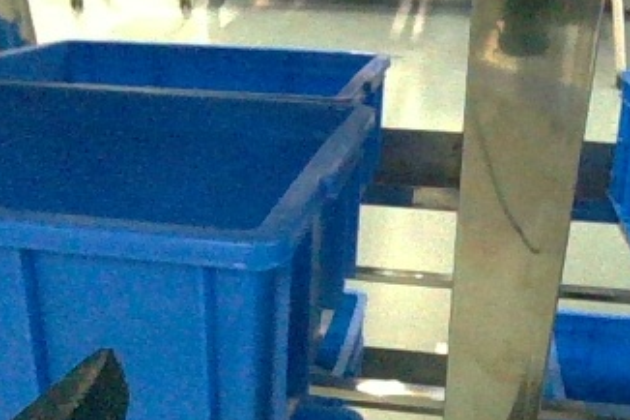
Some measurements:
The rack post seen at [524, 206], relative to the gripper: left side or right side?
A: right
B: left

A: right

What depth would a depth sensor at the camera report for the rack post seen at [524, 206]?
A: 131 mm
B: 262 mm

B: 262 mm

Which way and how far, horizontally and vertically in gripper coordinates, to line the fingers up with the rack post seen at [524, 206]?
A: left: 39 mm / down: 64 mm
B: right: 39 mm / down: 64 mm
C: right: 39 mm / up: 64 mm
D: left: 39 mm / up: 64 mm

B: right: 39 mm / down: 64 mm

